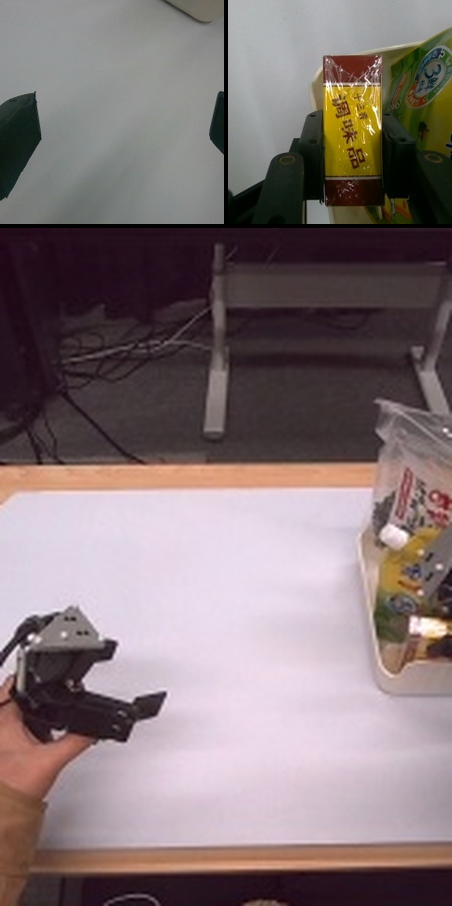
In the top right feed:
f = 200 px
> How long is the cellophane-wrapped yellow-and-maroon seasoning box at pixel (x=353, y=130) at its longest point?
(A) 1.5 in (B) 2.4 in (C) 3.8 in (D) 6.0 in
B
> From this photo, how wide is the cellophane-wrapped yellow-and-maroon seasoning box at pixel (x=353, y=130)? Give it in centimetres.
2.4 cm
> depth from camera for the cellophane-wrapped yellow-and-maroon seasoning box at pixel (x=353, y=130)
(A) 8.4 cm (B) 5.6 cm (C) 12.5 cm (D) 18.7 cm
A
